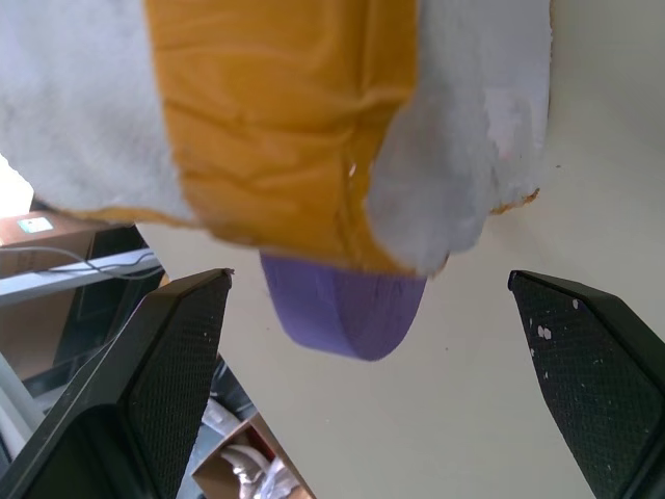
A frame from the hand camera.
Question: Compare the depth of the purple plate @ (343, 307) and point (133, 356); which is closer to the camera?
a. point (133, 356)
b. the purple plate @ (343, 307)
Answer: a

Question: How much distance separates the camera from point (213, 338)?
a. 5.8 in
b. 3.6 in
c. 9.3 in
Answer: b

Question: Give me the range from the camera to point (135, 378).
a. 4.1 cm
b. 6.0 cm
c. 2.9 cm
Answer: b

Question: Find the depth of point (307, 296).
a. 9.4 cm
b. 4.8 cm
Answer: a

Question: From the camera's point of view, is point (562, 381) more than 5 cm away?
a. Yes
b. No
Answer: a

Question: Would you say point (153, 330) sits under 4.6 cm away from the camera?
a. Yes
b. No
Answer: b

